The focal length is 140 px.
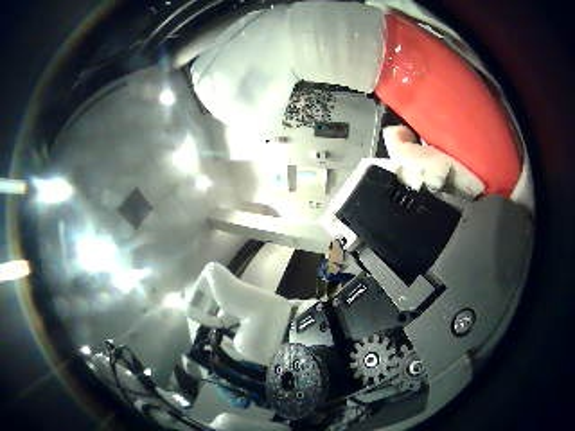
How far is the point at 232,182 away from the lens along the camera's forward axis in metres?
3.93

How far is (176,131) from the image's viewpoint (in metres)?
2.13

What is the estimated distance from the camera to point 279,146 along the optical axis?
109.94 inches

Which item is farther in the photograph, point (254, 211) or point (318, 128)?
point (254, 211)

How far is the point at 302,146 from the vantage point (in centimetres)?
265.8

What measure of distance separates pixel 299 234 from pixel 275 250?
5.480 ft

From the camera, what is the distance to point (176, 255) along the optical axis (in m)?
2.58

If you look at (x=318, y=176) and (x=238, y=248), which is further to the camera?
(x=238, y=248)

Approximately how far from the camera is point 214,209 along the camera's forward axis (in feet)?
11.77

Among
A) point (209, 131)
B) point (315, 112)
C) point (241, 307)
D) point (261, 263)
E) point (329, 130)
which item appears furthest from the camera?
point (261, 263)

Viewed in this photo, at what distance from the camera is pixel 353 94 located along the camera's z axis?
1737mm

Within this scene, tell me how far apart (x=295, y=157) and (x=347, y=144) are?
3.681ft

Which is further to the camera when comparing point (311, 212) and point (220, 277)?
point (311, 212)

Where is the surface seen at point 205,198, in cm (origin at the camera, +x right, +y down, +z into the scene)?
(-216.5, -35.7, 326.7)

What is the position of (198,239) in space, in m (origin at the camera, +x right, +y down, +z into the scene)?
(-2.354, 0.737, 3.170)

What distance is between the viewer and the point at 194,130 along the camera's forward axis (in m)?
2.53

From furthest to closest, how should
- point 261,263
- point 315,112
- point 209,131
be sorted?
point 261,263 > point 209,131 > point 315,112

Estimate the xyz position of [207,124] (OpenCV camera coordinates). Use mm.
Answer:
(-2089, -2277, 2838)

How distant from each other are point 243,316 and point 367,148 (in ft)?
9.82

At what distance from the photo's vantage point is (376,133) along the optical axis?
1973 mm

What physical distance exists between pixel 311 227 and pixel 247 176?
2236mm

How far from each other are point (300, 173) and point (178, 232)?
3.22 metres

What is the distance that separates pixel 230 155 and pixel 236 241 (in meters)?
2.85
